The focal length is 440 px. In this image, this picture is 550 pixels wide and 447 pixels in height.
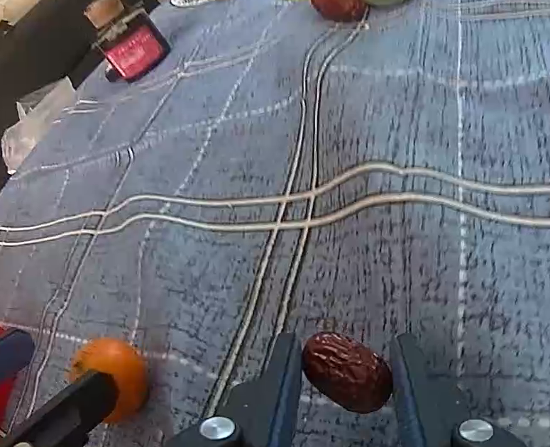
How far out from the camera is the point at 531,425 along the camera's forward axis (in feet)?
0.30

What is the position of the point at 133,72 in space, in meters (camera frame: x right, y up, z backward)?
(-0.142, 0.147, -0.397)

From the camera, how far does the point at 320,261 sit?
0.17m

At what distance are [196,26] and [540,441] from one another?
1.471 ft

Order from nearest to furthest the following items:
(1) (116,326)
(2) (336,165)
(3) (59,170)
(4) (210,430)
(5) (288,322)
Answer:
(4) (210,430)
(5) (288,322)
(2) (336,165)
(1) (116,326)
(3) (59,170)

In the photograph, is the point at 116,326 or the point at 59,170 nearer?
the point at 116,326

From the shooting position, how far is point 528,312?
0.360ft

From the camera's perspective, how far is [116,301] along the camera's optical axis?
21.5cm

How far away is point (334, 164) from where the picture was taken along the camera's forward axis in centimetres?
18.1

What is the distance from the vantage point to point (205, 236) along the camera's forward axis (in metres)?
0.21

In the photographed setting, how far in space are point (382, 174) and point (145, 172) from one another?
171mm

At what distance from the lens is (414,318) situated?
128 mm

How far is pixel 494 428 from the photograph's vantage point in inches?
2.72

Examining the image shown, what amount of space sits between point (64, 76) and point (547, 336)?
50.23 inches

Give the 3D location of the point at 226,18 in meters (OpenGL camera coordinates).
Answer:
(-0.053, 0.199, -0.392)

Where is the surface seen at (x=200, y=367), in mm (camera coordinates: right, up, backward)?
(-30, -55, -161)

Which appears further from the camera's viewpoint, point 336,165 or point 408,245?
point 336,165

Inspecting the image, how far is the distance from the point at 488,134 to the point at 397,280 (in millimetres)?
78

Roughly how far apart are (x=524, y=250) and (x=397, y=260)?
4.3cm

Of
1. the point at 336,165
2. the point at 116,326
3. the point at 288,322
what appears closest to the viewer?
the point at 288,322

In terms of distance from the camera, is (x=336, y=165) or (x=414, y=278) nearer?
(x=414, y=278)

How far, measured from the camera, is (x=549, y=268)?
0.12 metres

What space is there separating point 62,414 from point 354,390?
97mm
